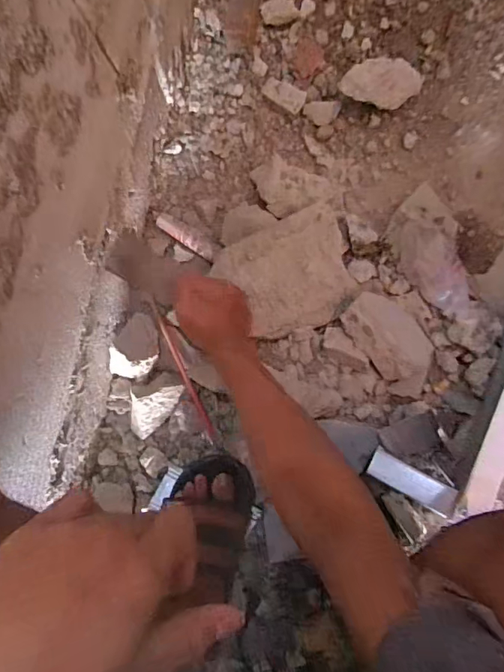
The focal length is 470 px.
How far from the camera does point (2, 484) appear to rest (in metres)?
0.439

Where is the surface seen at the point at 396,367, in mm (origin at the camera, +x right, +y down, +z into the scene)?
(186, 41, 601)

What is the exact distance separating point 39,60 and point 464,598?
0.489m

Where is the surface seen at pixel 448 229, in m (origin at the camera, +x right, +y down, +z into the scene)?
(0.282, -0.153, 0.670)

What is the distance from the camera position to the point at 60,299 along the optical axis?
48.0 cm

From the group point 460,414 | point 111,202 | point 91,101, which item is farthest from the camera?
point 460,414

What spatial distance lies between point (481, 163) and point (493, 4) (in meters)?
0.244

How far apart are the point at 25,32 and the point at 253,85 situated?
1.425 ft

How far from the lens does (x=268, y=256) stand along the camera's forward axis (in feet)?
2.050

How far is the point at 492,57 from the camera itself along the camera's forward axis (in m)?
0.694

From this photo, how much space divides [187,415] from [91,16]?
18.25 inches

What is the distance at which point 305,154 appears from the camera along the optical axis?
697 mm

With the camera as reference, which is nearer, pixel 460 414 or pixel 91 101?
pixel 91 101

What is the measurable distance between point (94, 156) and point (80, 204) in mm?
56

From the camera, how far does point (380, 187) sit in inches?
26.92

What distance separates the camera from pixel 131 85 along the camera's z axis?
1.748 ft

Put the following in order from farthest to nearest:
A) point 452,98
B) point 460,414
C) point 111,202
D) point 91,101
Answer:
point 452,98
point 460,414
point 111,202
point 91,101

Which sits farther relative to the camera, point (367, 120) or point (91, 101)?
point (367, 120)

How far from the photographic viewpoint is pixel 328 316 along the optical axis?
63.1 cm

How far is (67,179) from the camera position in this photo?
44.3cm

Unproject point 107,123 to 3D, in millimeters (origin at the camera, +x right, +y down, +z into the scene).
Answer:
(-155, -228, 502)

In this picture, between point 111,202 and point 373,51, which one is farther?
point 373,51

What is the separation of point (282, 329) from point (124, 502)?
1.082 ft
